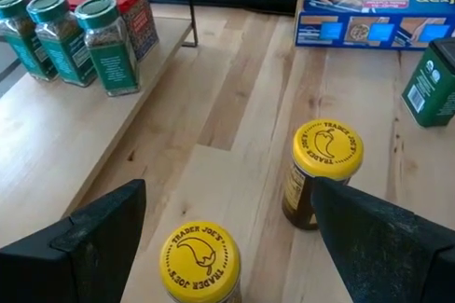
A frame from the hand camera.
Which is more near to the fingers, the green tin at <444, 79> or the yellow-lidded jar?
The yellow-lidded jar
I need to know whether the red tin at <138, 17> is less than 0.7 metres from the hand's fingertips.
Yes
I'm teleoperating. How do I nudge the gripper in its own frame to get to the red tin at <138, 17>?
0.089 metres to the left / 0.071 metres up / 0.327 metres forward
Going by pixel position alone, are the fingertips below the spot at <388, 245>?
No
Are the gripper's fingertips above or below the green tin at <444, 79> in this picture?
Below
